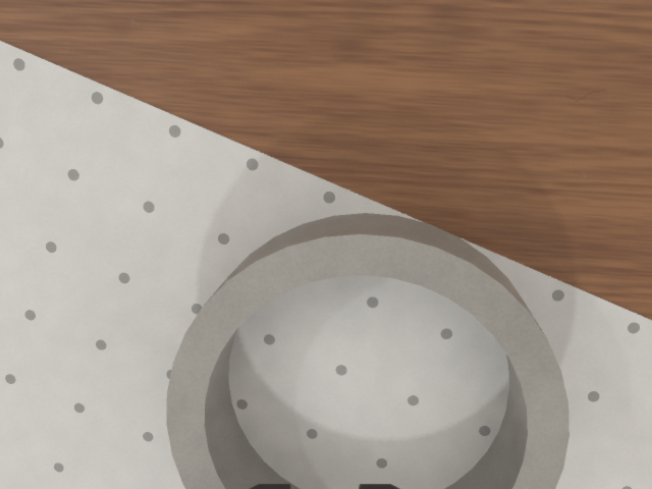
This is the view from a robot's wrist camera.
[request] How far back from the lens is the surface at x=612, y=127?
(1) 155 mm (2) 256 mm
[reply] (1)
[request] Which one's nearer, the surface at x=276, y=476 or the surface at x=601, y=75?
(1) the surface at x=601, y=75 (2) the surface at x=276, y=476
[reply] (1)
[request] Which one's further back, the surface at x=559, y=38 or the surface at x=67, y=347?
(1) the surface at x=67, y=347 (2) the surface at x=559, y=38
[reply] (1)
[request] Checking: how far is the surface at x=276, y=476 from the surface at x=612, y=127?
(1) 244 mm (2) 128 mm
[reply] (2)
[request] Estimate the distance between the camera and the surface at x=287, y=431.
(1) 423 mm (2) 278 mm (3) 646 mm (4) 182 mm
[reply] (4)
[request] Depth of the surface at x=44, y=214 from the viewer?
(1) 365 mm (2) 173 mm
[reply] (2)
